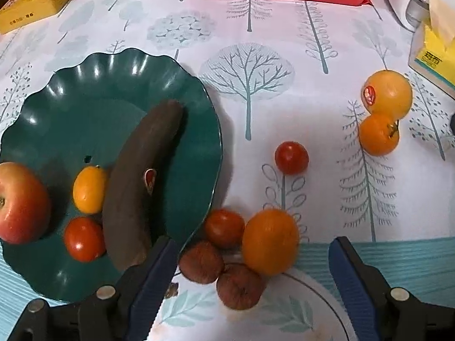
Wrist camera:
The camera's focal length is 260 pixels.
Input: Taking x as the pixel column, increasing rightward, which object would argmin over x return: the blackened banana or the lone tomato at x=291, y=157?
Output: The blackened banana.
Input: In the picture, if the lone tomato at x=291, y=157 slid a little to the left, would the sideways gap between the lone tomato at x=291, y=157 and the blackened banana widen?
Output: No.
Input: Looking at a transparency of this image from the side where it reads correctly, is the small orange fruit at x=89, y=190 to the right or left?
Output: Left.
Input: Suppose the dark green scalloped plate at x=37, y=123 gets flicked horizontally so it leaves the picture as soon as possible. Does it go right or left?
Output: Left.
